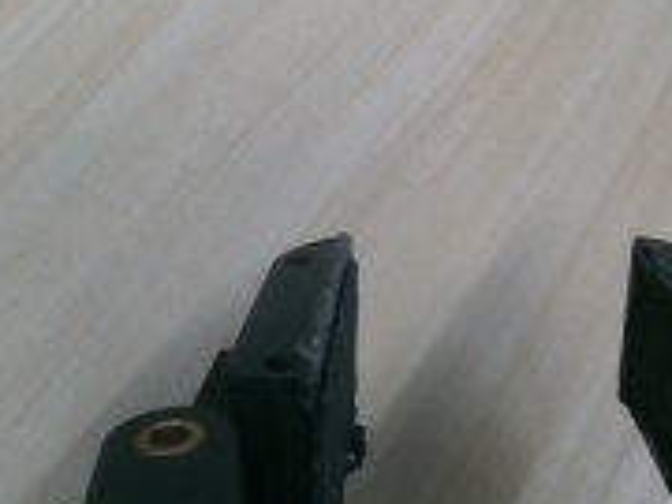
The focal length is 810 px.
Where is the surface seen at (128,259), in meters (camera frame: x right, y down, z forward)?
(-0.032, 0.001, 0.131)

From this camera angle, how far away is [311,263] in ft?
0.30

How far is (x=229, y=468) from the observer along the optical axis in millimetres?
65

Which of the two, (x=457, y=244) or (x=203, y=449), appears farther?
(x=457, y=244)

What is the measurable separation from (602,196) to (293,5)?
2.63 inches

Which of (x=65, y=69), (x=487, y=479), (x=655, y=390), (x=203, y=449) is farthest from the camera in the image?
(x=65, y=69)

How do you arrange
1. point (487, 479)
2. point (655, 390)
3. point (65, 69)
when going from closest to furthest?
point (655, 390)
point (487, 479)
point (65, 69)

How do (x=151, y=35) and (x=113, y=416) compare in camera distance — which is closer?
(x=113, y=416)

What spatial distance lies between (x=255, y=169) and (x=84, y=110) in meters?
0.03

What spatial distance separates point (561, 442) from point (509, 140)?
0.178 ft

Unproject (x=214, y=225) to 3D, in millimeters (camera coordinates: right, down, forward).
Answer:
(-19, -4, 135)

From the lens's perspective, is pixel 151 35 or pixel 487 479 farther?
pixel 151 35

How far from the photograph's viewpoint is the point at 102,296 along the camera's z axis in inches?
5.07

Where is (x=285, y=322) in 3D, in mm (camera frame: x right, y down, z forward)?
(-5, 7, 80)

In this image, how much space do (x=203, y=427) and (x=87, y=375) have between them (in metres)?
0.06

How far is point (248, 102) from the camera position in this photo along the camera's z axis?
0.14 m

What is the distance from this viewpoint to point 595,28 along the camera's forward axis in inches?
6.12

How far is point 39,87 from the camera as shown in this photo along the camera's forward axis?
142 mm

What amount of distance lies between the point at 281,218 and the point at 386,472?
44 millimetres

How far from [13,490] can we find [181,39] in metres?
0.08

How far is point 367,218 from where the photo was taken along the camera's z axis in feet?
0.45

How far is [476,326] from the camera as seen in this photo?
0.13 metres

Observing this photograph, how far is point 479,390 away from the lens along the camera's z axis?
12.7 cm
